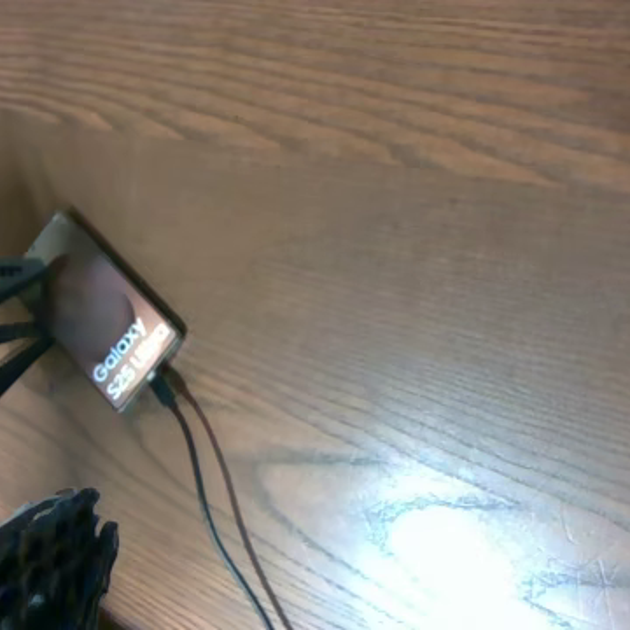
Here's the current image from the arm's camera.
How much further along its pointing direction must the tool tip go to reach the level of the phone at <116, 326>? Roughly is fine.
Close to 31 centimetres.
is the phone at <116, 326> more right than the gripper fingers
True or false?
false
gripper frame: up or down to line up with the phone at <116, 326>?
Go down.
